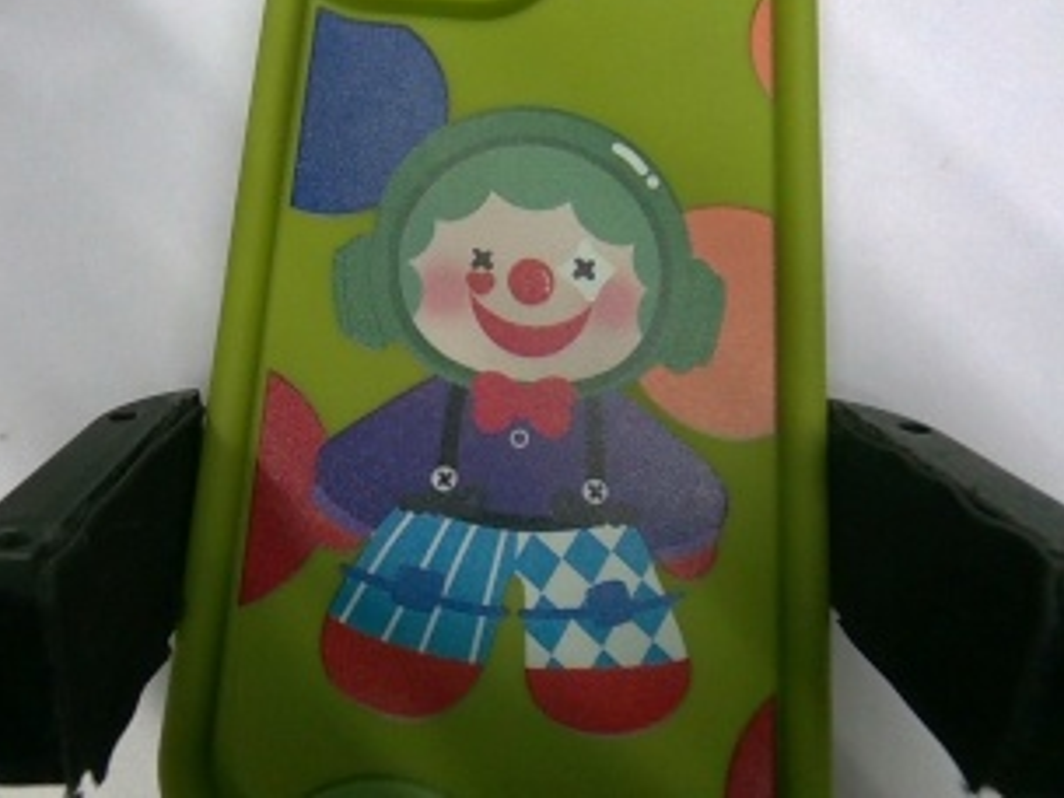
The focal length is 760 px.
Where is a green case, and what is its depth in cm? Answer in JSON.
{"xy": [505, 603], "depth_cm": 7.9}
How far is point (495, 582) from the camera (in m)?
0.08
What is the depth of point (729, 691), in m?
0.08
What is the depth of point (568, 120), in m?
0.09
